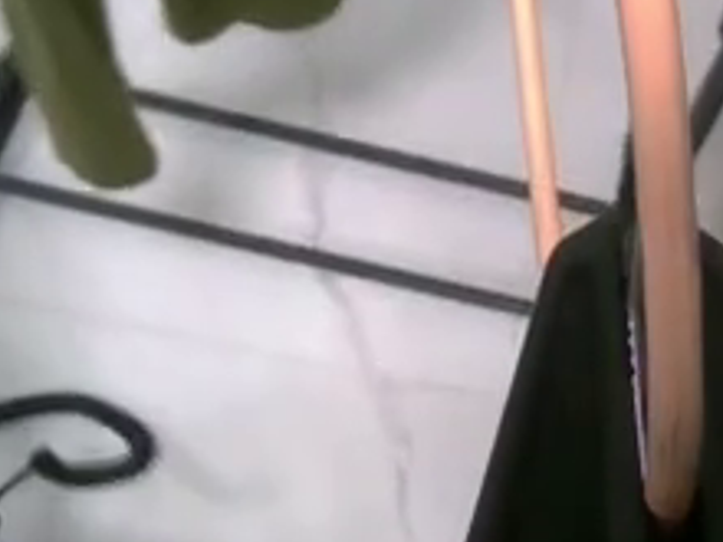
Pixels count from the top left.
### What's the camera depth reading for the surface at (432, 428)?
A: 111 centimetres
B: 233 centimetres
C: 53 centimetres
A

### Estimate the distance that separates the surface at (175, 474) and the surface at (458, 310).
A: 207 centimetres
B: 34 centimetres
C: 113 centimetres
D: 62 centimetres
B

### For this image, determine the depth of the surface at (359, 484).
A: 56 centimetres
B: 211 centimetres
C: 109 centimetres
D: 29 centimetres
C

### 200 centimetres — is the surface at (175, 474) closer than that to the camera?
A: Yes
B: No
A

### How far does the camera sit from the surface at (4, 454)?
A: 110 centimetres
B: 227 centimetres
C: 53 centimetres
A

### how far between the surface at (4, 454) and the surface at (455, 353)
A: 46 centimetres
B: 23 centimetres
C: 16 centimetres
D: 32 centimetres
A

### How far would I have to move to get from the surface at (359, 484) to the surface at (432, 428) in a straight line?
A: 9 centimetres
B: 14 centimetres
A

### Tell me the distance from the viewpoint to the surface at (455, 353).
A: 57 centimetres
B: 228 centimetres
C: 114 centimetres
C

